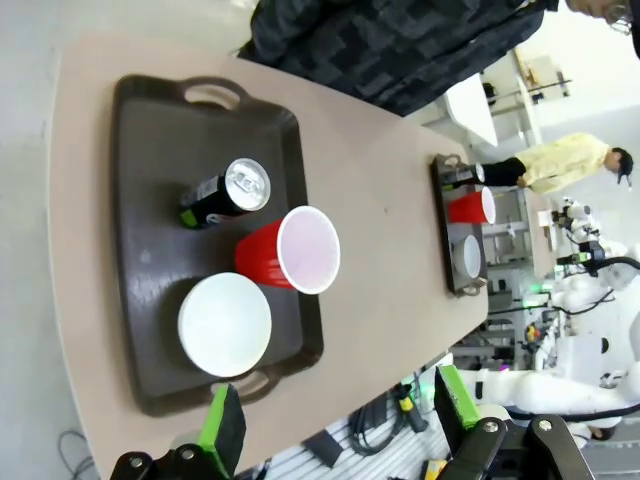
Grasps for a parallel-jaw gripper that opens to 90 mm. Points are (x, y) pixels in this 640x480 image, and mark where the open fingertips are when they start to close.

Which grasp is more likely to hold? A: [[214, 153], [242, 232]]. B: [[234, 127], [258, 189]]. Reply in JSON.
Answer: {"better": "A", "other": "slips"}

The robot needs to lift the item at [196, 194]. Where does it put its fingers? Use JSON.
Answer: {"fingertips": [[218, 158], [245, 224]]}

